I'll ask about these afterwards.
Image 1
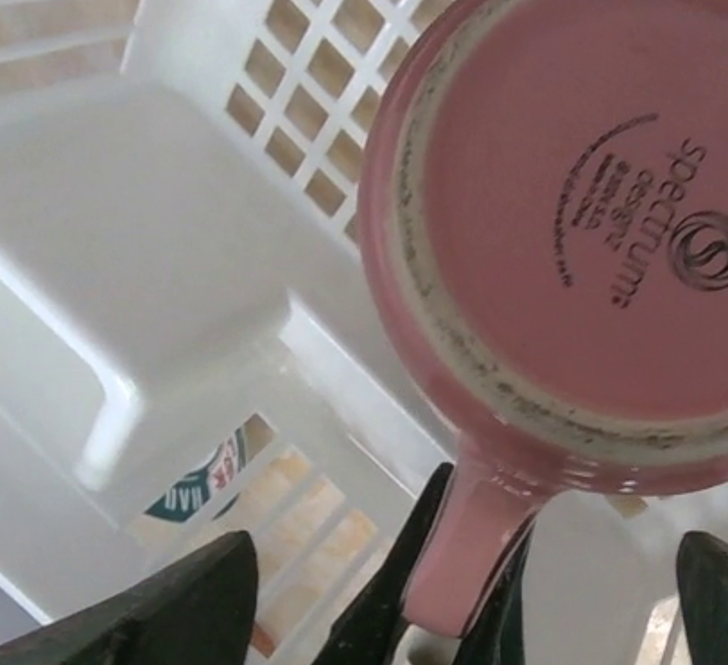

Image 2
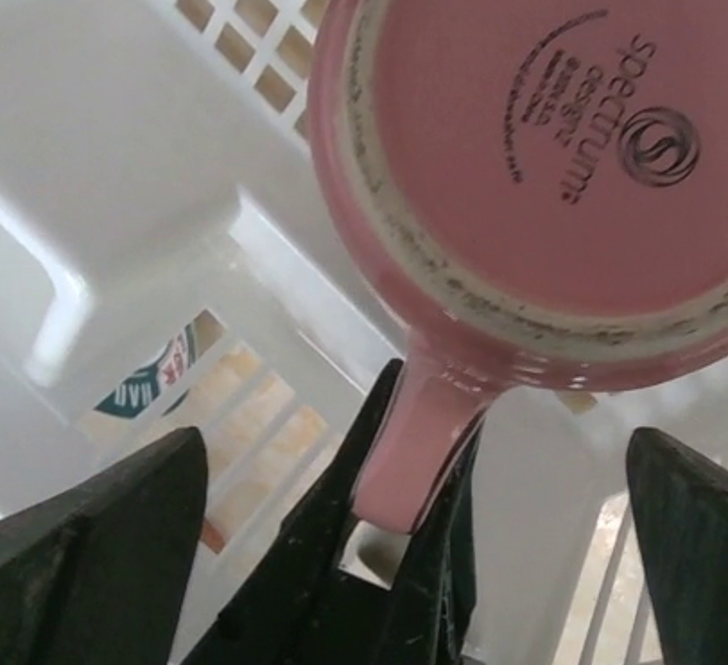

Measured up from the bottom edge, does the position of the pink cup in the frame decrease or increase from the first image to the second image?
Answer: Increase
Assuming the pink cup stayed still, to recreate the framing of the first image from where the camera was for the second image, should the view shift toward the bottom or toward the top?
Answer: Toward the top
